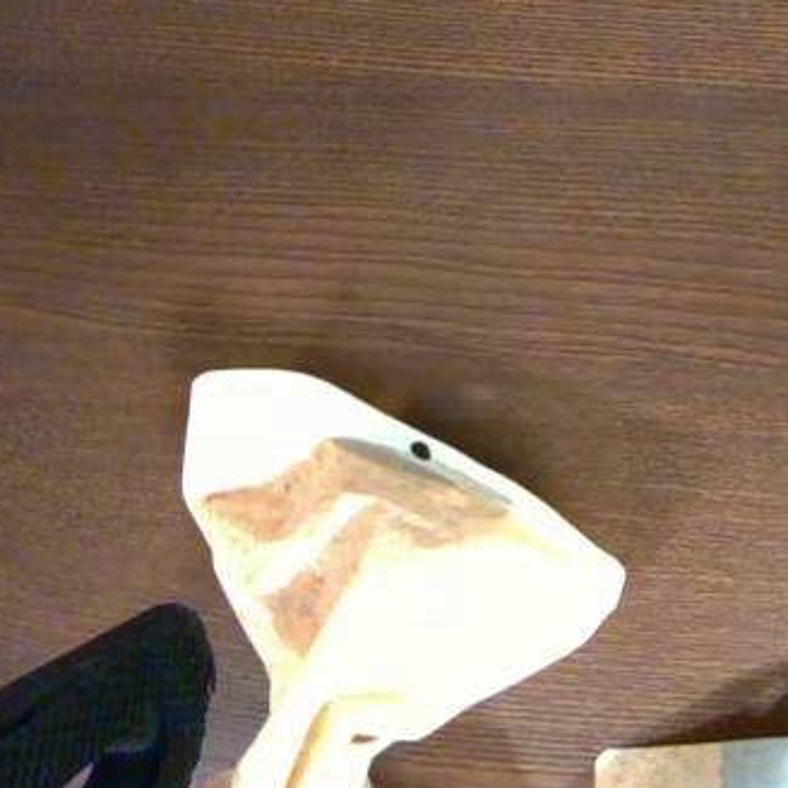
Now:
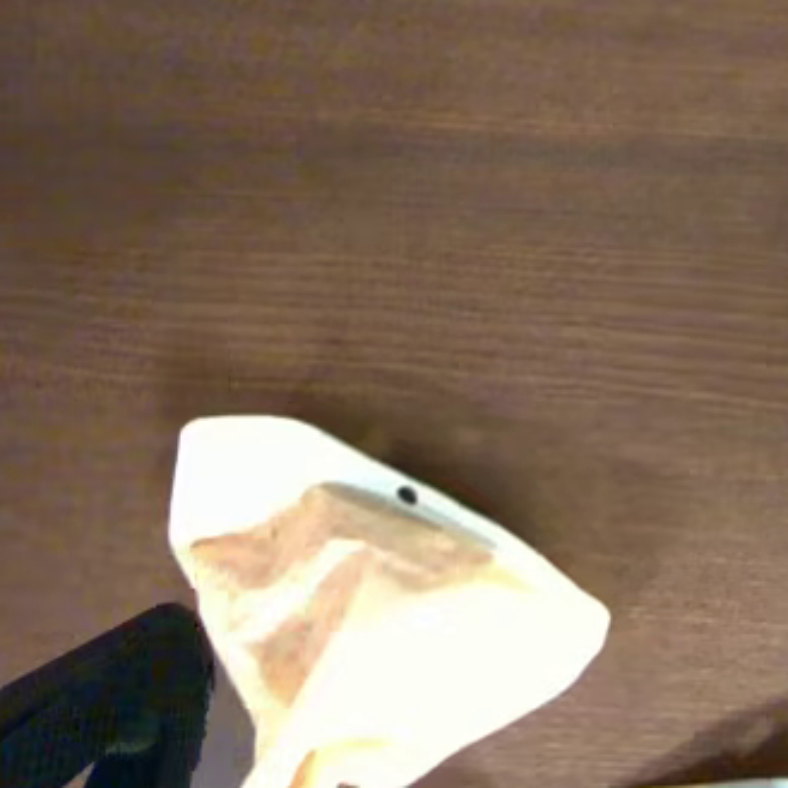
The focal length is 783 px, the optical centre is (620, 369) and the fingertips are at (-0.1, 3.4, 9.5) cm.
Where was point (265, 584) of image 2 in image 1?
[279, 538]
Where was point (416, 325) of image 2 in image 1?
[429, 280]
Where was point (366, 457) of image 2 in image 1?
[379, 412]
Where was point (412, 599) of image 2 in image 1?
[425, 554]
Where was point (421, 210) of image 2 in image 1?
[433, 162]
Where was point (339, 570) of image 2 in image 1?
[352, 525]
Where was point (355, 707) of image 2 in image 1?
[368, 660]
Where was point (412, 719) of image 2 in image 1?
[426, 673]
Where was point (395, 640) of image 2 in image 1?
[408, 594]
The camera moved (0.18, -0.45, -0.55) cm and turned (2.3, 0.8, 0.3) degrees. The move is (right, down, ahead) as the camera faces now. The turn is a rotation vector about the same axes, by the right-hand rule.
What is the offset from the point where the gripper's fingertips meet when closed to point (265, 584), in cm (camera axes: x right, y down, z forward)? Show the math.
In image 1: (279, 538)
Lens distortion: small
Corrected for the turn = (279, 538) rotated by (-2.3, -0.8, -0.3) degrees = (264, 574)
Disparity in y = 574 - 584 = -10 px
Pixels from centre = 574 - 369 = 205 px
Depth = (focal length × move down - pixels from centre × move ahead) / disparity = (783 × (-0.45) - 205 × (-0.55)) / (-10) = (-352.35 - (-112.75)) / (-10) = -239.6 / (-10) = 24.0 cm
Right of the camera = (x - centre x) × depth / focal length = (265 - 620) × 24.0 / 783 = -10.9 cm
Down from the camera = (y - centre y) × depth / focal length = (584 - 369) × 24.0 / 783 = 6.6 cm
Offset = (right, down, depth) - fingertips = (-10.9, 6.6, 24.0) - (-0.1, 3.4, 9.5) = (-10.8, 3.2, 14.5) cm
Would closing now pinch that exact spot? no
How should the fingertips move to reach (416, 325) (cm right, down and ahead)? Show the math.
In image 1: (429, 280)
Lens distortion: small
Corrected for the turn = (429, 280) rotated by (-2.3, -0.8, -0.3) degrees = (418, 312)
Disparity in y = 312 - 325 = -13 px
Pixels from centre = 312 - 369 = -57 px
Depth = (focal length × move down - pixels from centre × move ahead) / disparity = (783 × (-0.45) - (-57) × (-0.55)) / (-13) = (-352.35 - 31.35) / (-13) = -383.7 / (-13) = 29.5 cm
Right of the camera = (x - centre x) × depth / focal length = (416 - 620) × 29.5 / 783 = -7.7 cm
Down from the camera = (y - centre y) × depth / focal length = (325 - 369) × 29.5 / 783 = -1.7 cm
Offset = (right, down, depth) - fingertips = (-7.7, -1.7, 29.5) - (-0.1, 3.4, 9.5) = (-7.6, -5.1, 20.0) cm
Would closing now pinch that exact spot? no
